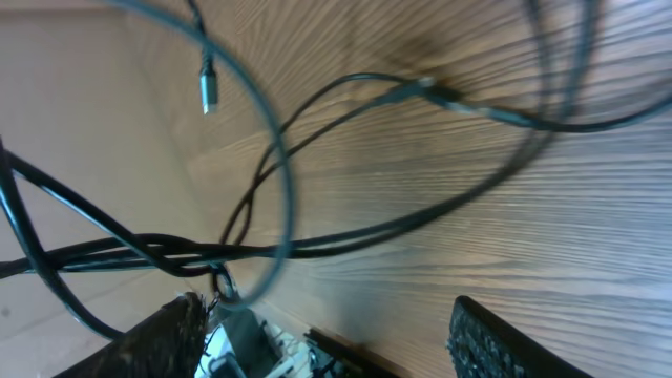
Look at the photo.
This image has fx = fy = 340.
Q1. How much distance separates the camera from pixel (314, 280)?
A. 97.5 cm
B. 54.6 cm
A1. B. 54.6 cm

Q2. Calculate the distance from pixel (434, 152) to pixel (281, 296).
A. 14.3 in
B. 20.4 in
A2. B. 20.4 in

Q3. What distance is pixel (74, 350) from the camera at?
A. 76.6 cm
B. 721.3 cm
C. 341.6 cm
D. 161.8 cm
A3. A. 76.6 cm

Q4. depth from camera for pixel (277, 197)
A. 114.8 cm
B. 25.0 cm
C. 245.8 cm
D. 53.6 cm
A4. D. 53.6 cm

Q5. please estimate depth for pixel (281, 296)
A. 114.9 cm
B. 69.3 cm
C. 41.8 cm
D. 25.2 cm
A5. B. 69.3 cm

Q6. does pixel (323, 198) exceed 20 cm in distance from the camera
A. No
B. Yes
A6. B. Yes

